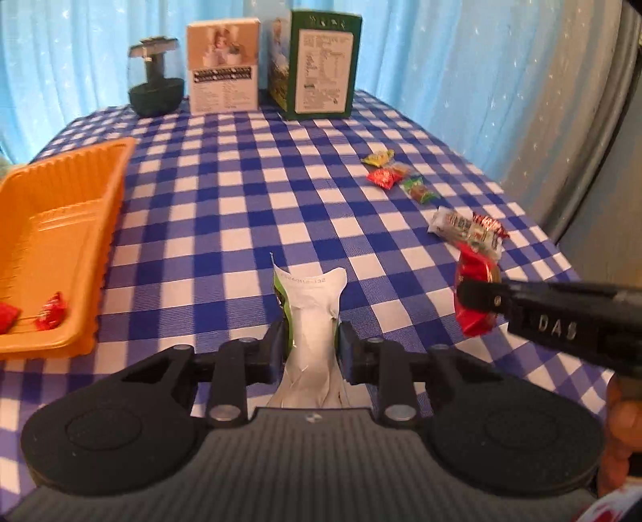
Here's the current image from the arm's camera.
**Give me the range from the camera to the blue-checked counter at x=240, y=200.
A) 0.490 m
B) 0.322 m
C) 0.212 m
D) 0.139 m**
B

**Judging from the image, how far is the orange plastic tray at x=60, y=224 from the blue-checked counter at x=240, y=200?
A) 0.377 m
B) 0.236 m**
B

**How far is the white-and-green foil pouch at x=311, y=321 from where the picture was taken?
A) 0.149 m
B) 0.228 m**
A

**Tell me how far into the scene the orange plastic tray at x=60, y=224 sits, measured from the camera.
A) 0.449 m
B) 0.268 m
C) 0.160 m
D) 0.096 m**
B

